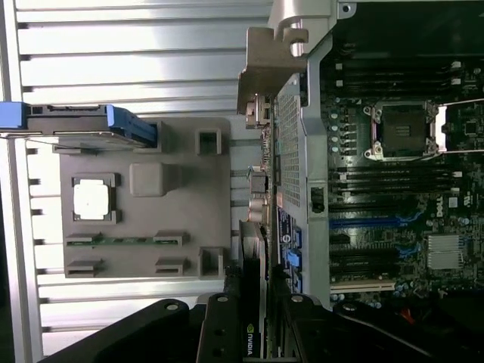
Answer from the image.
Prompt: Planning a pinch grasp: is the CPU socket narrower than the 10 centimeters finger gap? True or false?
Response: true

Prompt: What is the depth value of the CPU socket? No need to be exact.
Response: 38 centimeters

